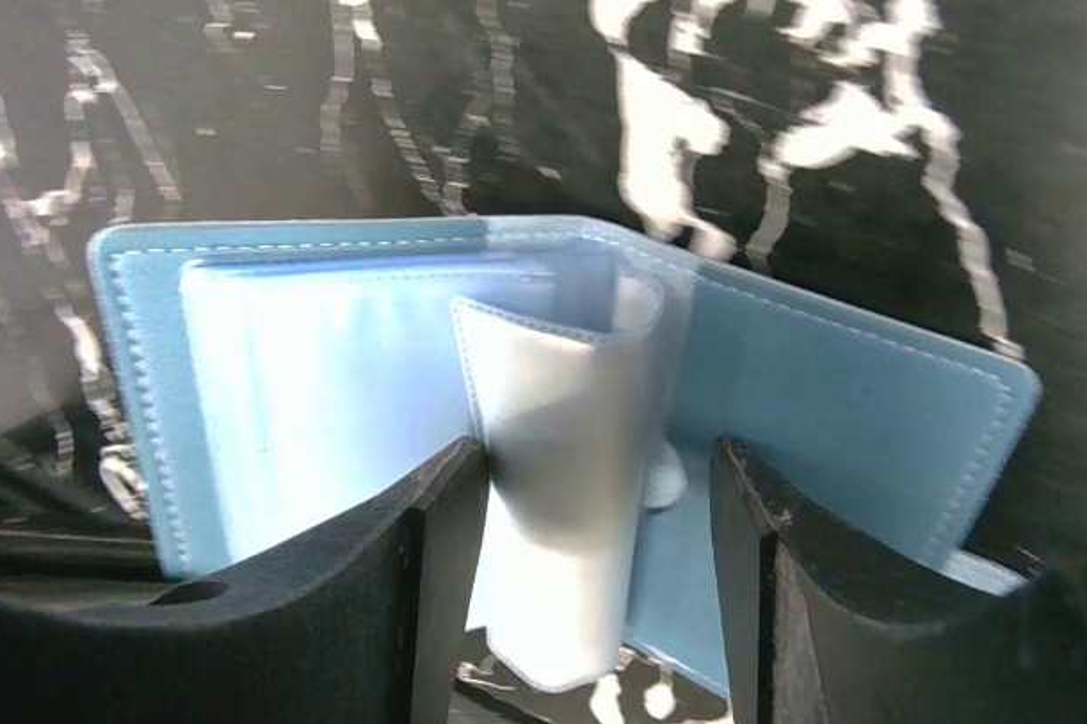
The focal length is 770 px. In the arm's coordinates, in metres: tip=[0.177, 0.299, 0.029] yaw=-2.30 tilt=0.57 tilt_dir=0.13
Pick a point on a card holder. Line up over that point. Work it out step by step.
Card holder: at (326, 345)
Spot straight below the gripper: (594, 454)
Offset right in the picture ≈ -0.039 m
Offset up in the picture ≈ 0.027 m
Picture right, in the arm's axes = (cos(yaw), sin(yaw)) = (cos(-2.30), sin(-2.30)) = (-0.666, -0.746)
Picture up, in the arm's axes = (-sin(yaw), cos(yaw)) = (0.746, -0.666)
Move = offset right · picture right + offset up · picture up = -0.039 · (-0.666, -0.746) + 0.027 · (0.746, -0.666) = (0.046, 0.011) m
New position = tip + move = (0.177, 0.299) + (0.046, 0.011) = (0.223, 0.310) m
Length of the move = √(0.046² + 0.011²) = 0.047 m
Lined up before the move (within 0.02 m)? 0.047 ≥ 0.02, so no
